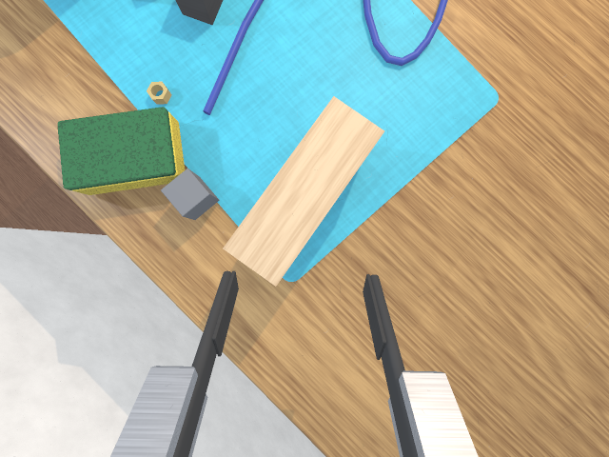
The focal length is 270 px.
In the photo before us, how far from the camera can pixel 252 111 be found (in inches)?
9.82

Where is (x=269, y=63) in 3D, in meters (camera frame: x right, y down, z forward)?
(-0.032, -0.154, 0.253)

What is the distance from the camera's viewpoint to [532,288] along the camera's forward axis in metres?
0.24

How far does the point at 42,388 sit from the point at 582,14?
0.81 metres

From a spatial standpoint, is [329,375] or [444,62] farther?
[444,62]

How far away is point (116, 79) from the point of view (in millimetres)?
249

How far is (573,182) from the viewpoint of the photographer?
0.833 feet

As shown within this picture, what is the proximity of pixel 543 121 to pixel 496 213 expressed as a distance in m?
0.10

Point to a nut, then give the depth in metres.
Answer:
[155, 89], 0.245 metres

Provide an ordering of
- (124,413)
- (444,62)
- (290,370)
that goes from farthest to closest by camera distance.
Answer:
1. (124,413)
2. (444,62)
3. (290,370)

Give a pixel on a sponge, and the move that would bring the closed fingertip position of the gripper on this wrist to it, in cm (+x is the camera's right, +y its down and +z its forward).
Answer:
(120,150), offset (-14.5, -8.9, 7.4)

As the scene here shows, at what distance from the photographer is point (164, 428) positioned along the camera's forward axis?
0.260 ft

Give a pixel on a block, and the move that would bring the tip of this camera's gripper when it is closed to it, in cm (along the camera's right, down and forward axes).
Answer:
(304, 190), offset (0.2, -5.2, 3.7)

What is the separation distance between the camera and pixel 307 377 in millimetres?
235

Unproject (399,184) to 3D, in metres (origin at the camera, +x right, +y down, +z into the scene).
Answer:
(0.086, -0.040, 0.247)

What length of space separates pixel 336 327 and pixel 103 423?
1.478 feet

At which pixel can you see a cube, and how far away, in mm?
[189, 194], 215 mm

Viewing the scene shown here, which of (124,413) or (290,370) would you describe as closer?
(290,370)

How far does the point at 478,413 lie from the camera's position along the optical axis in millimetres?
236

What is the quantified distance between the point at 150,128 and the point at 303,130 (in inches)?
4.96

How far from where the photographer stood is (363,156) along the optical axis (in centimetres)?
18.1
